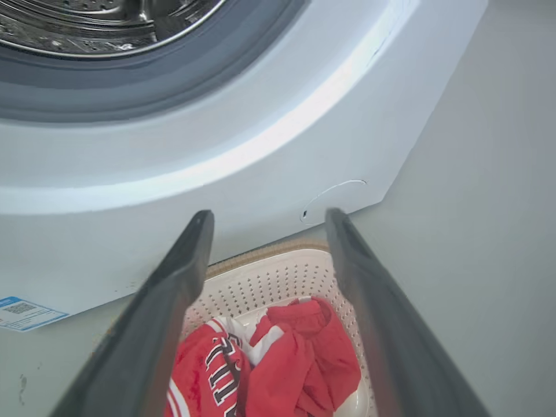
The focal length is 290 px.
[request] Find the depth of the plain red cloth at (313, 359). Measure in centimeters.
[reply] Roughly 31.8 centimeters from the viewpoint.
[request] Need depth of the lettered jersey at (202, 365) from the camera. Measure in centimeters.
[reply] That's 31.4 centimeters.
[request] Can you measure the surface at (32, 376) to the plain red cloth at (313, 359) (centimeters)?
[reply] They're about 41.1 centimeters apart.
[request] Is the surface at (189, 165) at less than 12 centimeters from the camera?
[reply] no
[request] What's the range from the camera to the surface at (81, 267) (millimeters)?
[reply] Roughly 322 millimeters.
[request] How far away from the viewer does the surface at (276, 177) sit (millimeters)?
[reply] 322 millimeters.
